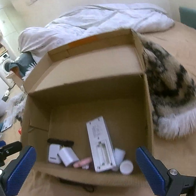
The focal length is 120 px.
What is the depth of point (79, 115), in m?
0.323
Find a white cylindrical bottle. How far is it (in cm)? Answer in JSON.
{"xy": [119, 155], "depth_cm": 23.4}
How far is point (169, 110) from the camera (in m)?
0.232
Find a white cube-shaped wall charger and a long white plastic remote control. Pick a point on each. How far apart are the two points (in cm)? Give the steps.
White cube-shaped wall charger: at (67, 156), depth ≈ 26.4 cm
Long white plastic remote control: at (101, 145), depth ≈ 24.6 cm
Offset across the image ≈ 8.3 cm
Depth offset = 26.4 − 24.6 = 1.8 cm
Distance = √(offset across the image² + depth offset²) = √(8.3² + 1.8²) = 8.5 cm
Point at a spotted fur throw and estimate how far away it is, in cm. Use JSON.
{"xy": [171, 86], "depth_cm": 23.0}
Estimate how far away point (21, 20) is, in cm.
226.7
